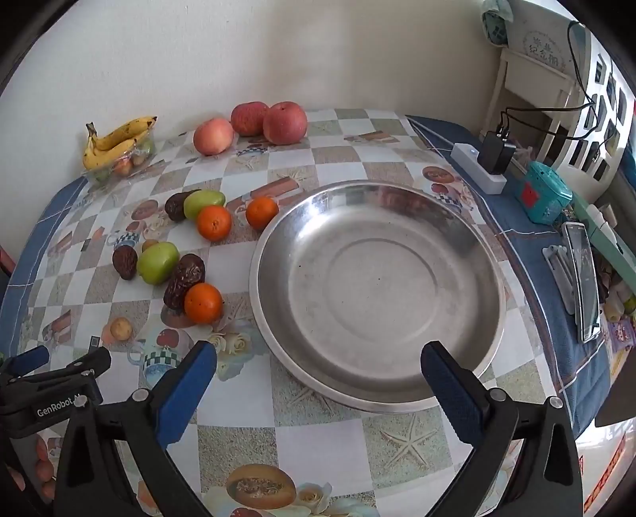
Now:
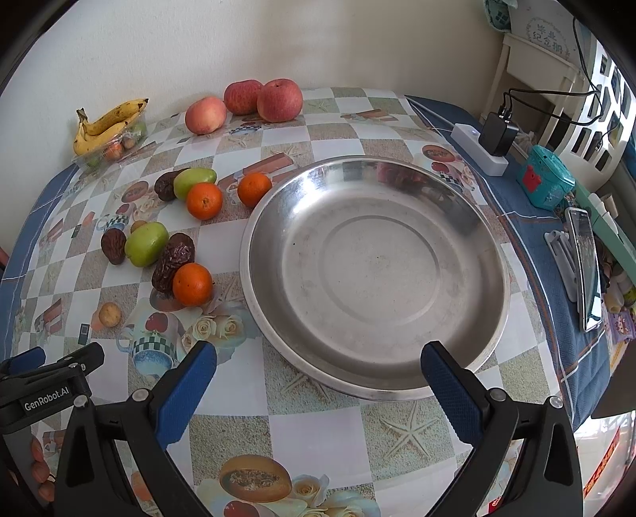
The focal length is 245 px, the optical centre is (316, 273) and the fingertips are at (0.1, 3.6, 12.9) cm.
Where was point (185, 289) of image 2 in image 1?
[197, 308]
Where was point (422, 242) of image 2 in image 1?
[422, 263]
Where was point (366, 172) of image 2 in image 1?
[368, 196]
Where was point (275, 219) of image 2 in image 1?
[282, 243]
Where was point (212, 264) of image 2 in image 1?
[222, 284]
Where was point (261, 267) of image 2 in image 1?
[269, 288]
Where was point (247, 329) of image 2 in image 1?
[255, 347]
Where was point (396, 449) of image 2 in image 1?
[396, 459]
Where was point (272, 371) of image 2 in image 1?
[278, 386]
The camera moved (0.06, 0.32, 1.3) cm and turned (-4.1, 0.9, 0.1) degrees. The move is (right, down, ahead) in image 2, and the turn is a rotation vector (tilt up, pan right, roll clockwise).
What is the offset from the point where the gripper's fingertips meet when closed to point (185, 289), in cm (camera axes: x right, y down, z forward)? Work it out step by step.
Match in image 1: (197, 308)
Lens distortion: too large to triangulate
Estimated depth ≈ 17.5 cm
Right of the camera ≈ -10.5 cm
Down from the camera ≈ 1.3 cm
Offset = (right, down, depth) − fingertips = (-10.5, 1.3, 17.5) − (0.1, 3.6, 12.9) = (-10.6, -2.3, 4.6) cm
Between the fingers? no
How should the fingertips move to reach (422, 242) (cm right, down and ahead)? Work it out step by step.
Match in image 1: (422, 263)
Lens distortion: small
With the camera's turn undone = (422, 263) rotated by (4.1, -0.9, -0.1) degrees = (418, 245)
Parallax in x = 418 − 422 = -4 px, too small to triangulate
Estimated depth ≈ 22.8 cm
Right of the camera ≈ 10.6 cm
Down from the camera ≈ -3.1 cm
Offset = (right, down, depth) − fingertips = (10.6, -3.1, 22.8) − (0.1, 3.6, 12.9) = (10.5, -6.7, 9.9) cm
Between the fingers? no
